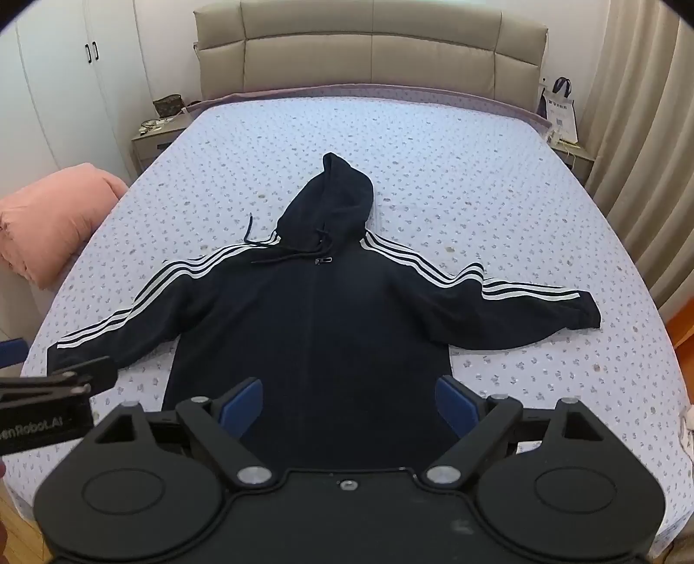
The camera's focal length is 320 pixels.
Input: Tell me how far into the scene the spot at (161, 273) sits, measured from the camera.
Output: around 24.4 inches
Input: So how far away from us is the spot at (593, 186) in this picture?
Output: around 57.3 inches
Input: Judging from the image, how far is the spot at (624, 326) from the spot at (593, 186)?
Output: around 55.2 inches
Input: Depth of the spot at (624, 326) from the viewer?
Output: around 23.3 inches
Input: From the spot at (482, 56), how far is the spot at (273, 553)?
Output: around 74.7 inches
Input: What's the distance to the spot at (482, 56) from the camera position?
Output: around 47.5 inches
